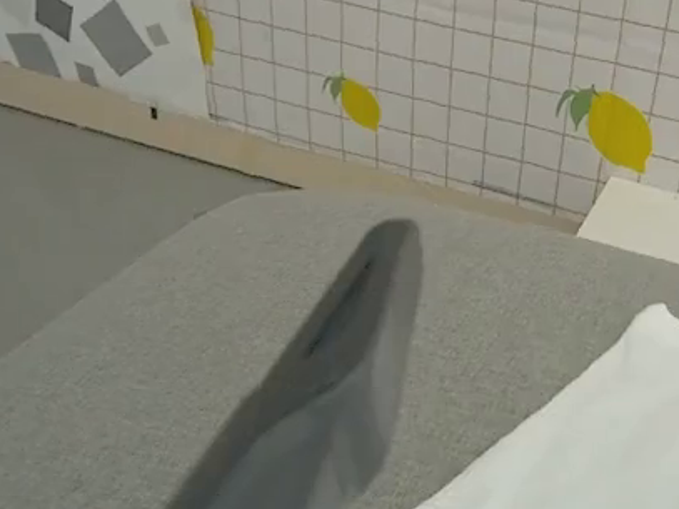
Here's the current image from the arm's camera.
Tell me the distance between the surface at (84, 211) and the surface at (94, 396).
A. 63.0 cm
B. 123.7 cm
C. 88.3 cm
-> C
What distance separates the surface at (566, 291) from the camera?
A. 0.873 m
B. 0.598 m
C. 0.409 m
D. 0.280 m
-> C
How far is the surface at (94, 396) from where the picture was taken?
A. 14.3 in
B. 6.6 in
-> A
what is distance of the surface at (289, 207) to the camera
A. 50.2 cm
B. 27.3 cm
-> A
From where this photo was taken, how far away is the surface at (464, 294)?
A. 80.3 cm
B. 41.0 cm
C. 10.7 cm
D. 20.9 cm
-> B
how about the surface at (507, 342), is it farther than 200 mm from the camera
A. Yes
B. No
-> A
